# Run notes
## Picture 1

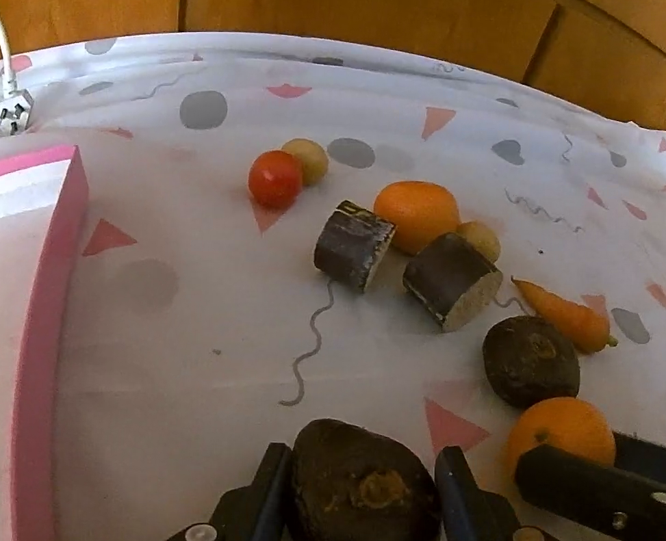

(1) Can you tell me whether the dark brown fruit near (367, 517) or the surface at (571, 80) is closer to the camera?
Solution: dark brown fruit near (367, 517)
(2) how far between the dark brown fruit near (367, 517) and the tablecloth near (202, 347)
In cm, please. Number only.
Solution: 8.3
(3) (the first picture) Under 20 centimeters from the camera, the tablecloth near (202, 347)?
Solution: Yes.
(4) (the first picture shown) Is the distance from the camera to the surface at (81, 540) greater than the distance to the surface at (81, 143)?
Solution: No.
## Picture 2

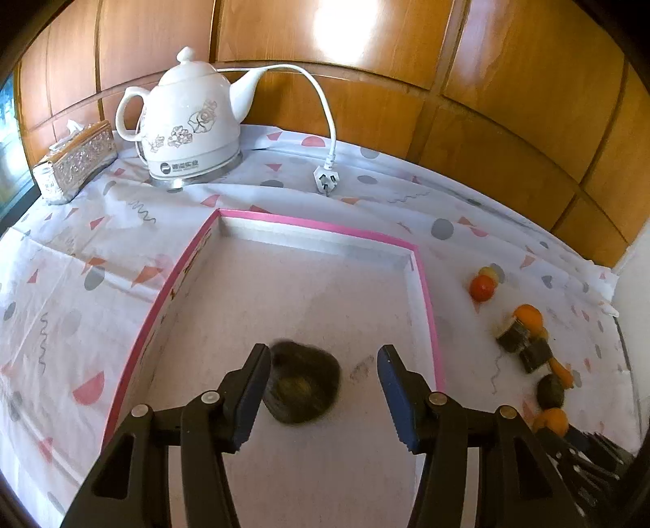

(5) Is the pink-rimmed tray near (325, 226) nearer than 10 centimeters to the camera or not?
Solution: No.
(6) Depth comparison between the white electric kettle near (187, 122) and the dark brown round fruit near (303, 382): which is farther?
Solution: white electric kettle
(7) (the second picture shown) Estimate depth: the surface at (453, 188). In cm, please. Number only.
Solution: 36.7
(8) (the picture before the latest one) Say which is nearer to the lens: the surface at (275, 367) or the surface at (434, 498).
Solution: surface at (434, 498)
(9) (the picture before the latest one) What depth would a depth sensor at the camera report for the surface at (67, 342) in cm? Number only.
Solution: 13.0
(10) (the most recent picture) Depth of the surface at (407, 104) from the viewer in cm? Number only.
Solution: 30.4
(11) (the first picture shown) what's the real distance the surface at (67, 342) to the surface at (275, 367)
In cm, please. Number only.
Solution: 7.9
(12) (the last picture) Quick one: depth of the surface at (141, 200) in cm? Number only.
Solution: 23.6
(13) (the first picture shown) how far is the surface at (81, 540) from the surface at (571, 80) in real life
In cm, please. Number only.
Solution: 60.4
